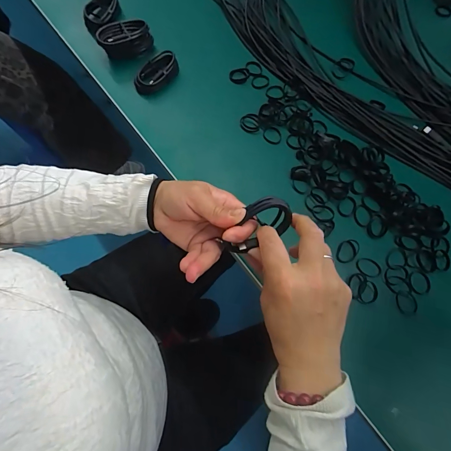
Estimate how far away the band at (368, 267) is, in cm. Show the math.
Opposite edges: (355, 263), (381, 272)
Actual span: about 3.4 cm
Span in pixels = sqrt((381 - 355)^2 + (272 - 263)^2) = 28 px
Focal length: about 310 px
Distance from the camera = focal length * actual span / span in pixels = 310 * 3.4 / 28 = 37.6 cm
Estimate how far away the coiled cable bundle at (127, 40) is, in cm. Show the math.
Opposite edges: (95, 39), (153, 39)
Actual span: about 8.5 cm
Span in pixels = 153 - 95 = 58 px
Distance from the camera = focal length * actual span / span in pixels = 310 * 8.5 / 58 = 45.4 cm
